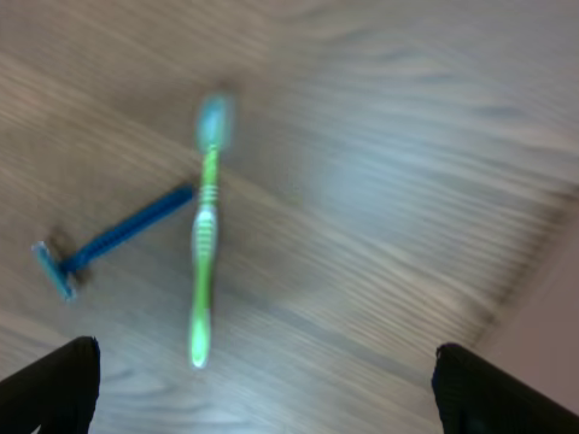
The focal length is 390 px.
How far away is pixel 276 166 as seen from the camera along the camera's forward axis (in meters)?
0.267

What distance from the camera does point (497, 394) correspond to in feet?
0.235

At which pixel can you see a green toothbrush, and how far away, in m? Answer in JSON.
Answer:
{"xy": [204, 229], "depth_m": 0.267}

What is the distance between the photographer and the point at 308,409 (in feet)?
0.956

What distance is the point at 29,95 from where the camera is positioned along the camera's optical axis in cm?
25.3

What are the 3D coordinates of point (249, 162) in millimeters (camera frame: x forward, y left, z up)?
(265, 28, 37)

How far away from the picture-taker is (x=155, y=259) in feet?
0.890

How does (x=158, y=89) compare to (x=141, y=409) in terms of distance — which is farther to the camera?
(x=141, y=409)

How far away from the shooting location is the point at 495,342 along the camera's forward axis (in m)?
0.277

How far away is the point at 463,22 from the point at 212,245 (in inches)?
8.75

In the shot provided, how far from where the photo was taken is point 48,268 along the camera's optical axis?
0.252 meters

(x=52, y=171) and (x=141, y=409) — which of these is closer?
(x=52, y=171)

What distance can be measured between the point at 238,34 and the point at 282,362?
0.230 m

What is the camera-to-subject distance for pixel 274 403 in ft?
0.950

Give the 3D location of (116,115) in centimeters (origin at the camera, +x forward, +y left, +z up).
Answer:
(25.7, 11.7, 6.9)

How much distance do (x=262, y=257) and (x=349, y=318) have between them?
0.077 metres

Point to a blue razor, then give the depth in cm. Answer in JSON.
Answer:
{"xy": [112, 241], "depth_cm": 26.1}

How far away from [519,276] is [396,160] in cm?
12.2
